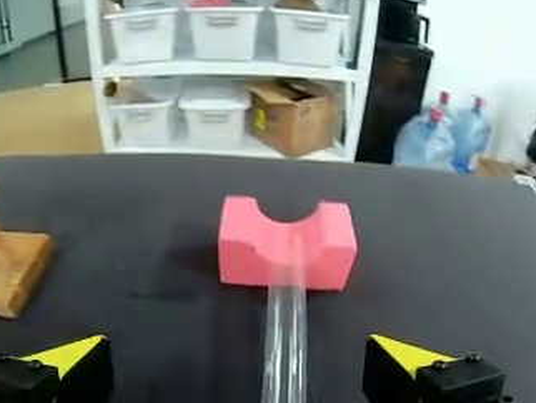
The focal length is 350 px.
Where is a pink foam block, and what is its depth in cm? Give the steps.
Position in the image: (258, 245)
Edges: (218, 239), (356, 248)
Size in the image = √((356 − 218)² + (248 − 239)²) = 138 px
True size ≈ 7.9 cm
Distance = focal length × true size / size in the image = 350 × 7.9 / 138 = 20.0 cm
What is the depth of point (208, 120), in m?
1.48
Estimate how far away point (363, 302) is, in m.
0.21
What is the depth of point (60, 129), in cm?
219.5
